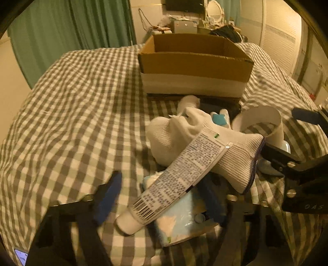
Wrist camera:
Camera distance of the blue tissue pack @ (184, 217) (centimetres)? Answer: That's 8.7cm.
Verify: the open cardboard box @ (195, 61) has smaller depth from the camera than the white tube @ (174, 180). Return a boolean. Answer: False
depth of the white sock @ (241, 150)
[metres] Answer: The white sock @ (241, 150) sits about 0.098m away.
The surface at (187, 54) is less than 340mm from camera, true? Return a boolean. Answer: True
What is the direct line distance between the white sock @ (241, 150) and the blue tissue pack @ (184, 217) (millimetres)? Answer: They're about 77mm apart.
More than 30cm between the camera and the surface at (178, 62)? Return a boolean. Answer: False
